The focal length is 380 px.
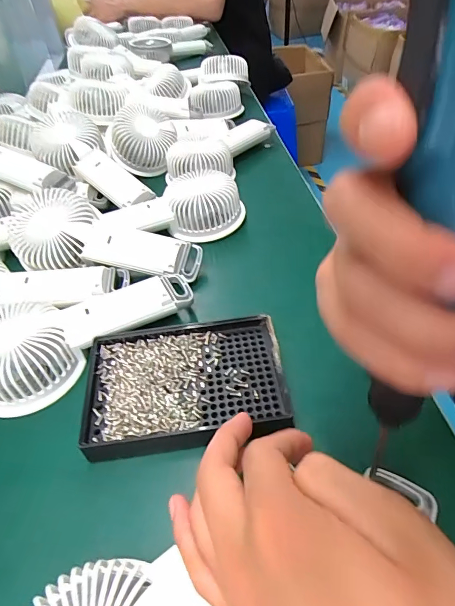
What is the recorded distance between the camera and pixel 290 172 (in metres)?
0.490

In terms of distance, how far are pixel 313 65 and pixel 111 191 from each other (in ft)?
6.057

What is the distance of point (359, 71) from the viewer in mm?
2212

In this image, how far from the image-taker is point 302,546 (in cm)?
12.3

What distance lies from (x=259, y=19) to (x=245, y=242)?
1056mm

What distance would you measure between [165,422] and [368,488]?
14.5cm

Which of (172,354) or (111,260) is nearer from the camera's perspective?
(172,354)

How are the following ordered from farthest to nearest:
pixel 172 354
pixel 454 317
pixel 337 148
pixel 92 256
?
pixel 337 148 > pixel 92 256 > pixel 172 354 > pixel 454 317

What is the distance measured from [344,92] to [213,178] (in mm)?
2233

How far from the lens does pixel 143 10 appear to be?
0.966 m

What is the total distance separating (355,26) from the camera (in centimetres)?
199.7

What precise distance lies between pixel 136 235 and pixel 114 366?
135mm

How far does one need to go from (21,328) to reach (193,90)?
52.0 centimetres

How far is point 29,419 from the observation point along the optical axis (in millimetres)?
277

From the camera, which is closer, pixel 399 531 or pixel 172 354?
pixel 399 531

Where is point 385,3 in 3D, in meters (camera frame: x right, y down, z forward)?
(0.932, -1.764, 2.230)

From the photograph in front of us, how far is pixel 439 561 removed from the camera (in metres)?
0.118

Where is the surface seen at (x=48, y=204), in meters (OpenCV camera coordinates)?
(-0.167, -0.092, 0.354)

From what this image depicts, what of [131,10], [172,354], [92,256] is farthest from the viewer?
[131,10]

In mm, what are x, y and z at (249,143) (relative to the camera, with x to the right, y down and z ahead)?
(30, -218, 516)

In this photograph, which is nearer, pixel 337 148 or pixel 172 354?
pixel 172 354

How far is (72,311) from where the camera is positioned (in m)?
0.302

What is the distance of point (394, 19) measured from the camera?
6.651ft
